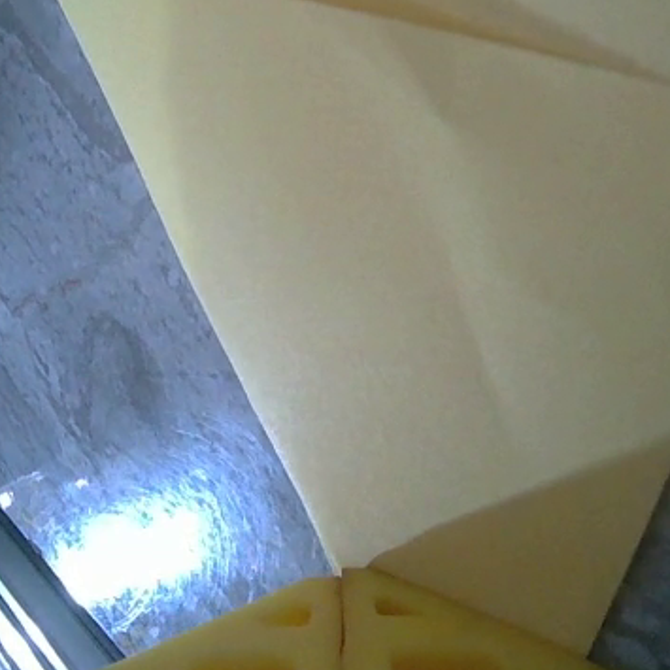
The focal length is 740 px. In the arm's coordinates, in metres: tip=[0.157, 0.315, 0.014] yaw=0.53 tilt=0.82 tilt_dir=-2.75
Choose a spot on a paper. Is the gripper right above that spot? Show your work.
Paper: pixel (470, 257)
Spot straight below the gripper: (349, 608)
Gap right in the image ≈ 0.019 m
Gap up in the image ≈ 0.049 m
Image right, in the arm's axes = (cos(yaw), sin(yaw)) = (cos(0.53), sin(0.53)) = (0.863, 0.506)
Image up, in the arm's axes = (-sin(yaw), cos(yaw)) = (-0.506, 0.863)
Move = gap right × image right + gap up × image up = 0.019 × (0.863, 0.506) + 0.049 × (-0.506, 0.863) = (-0.008, 0.052) m
New position = tip + move = (0.157, 0.315) + (-0.008, 0.052) = (0.149, 0.367) m
Length of the move = √((-0.008)² + 0.052²) = 0.053 m
Lined up (within 0.02 m)? 0.053 ≥ 0.02, so no
